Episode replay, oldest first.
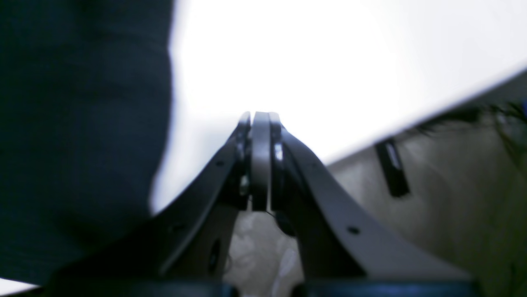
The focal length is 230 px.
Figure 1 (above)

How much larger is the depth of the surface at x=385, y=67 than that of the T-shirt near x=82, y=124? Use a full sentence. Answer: Behind the T-shirt near x=82, y=124, at a greater camera distance, sits the surface at x=385, y=67, by 0.043 metres.
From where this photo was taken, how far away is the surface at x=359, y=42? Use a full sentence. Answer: From the lens, the surface at x=359, y=42 is about 0.180 metres away.
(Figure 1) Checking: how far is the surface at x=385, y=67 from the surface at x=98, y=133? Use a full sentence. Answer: The surface at x=385, y=67 and the surface at x=98, y=133 are 0.219 metres apart.
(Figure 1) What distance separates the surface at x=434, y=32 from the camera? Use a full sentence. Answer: As far as I can tell, the surface at x=434, y=32 is 0.196 metres from the camera.
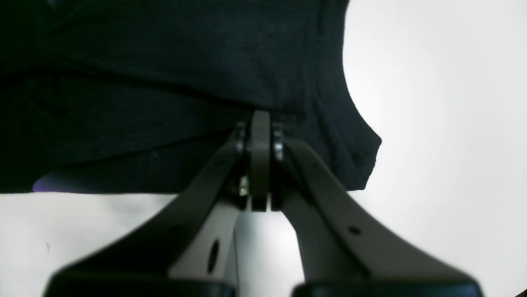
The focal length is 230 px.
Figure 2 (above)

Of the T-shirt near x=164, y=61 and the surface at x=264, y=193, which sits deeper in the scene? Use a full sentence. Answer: Comparing the T-shirt near x=164, y=61 with the surface at x=264, y=193, the object at greater depth is the T-shirt near x=164, y=61.
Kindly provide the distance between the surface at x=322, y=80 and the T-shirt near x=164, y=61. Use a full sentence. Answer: Measured in 3D, the distance from the surface at x=322, y=80 to the T-shirt near x=164, y=61 is 0.129 metres.
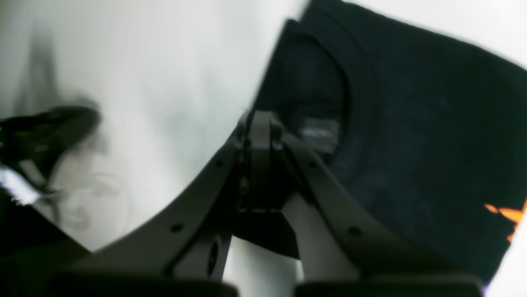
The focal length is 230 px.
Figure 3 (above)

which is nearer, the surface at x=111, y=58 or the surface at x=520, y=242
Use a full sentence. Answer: Of the two, the surface at x=111, y=58 and the surface at x=520, y=242, the one nearest the camera is the surface at x=520, y=242.
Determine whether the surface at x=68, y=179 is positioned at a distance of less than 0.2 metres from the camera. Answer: no
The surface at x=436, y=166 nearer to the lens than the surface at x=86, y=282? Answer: no
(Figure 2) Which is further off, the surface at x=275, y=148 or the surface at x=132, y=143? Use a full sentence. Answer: Of the two, the surface at x=275, y=148 and the surface at x=132, y=143, the farther is the surface at x=132, y=143.
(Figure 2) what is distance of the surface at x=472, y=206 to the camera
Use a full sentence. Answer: The camera is separated from the surface at x=472, y=206 by 0.196 metres.
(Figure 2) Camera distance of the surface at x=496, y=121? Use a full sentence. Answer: Relative to the camera, the surface at x=496, y=121 sits at a depth of 0.202 metres.
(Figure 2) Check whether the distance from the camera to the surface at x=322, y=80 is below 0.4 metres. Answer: yes
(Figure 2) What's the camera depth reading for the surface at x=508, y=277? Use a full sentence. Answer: The surface at x=508, y=277 sits 0.194 metres from the camera.
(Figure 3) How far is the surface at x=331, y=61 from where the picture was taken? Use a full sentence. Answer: The camera depth at the surface at x=331, y=61 is 0.213 metres.
